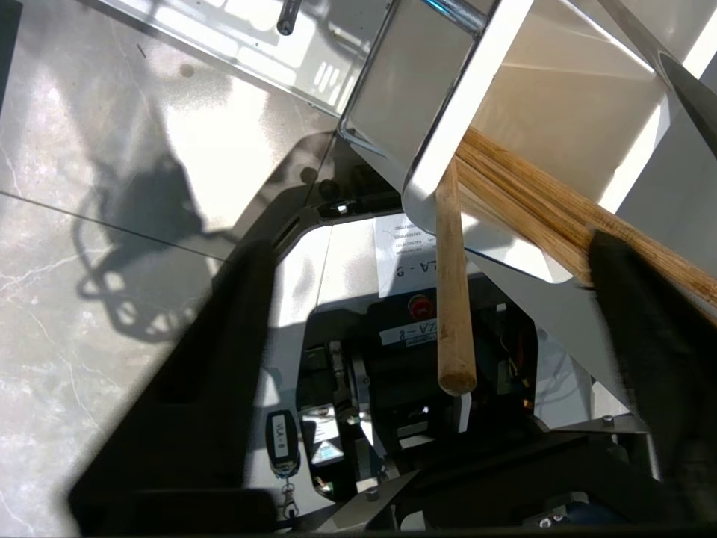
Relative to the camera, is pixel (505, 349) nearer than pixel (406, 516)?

No.

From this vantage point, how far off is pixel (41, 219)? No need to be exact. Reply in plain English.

The z-distance from the camera to pixel (41, 219) is 713 millimeters.

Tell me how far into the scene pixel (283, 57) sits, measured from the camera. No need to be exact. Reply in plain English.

Pixel (283, 57) lies at roughly 485 millimeters from the camera.

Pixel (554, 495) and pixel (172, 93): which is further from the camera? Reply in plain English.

Between pixel (554, 495) and pixel (172, 93), the object deeper in the scene is pixel (172, 93).

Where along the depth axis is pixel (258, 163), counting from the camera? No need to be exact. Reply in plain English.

The camera's distance to pixel (258, 163) comes out to 750 millimeters.

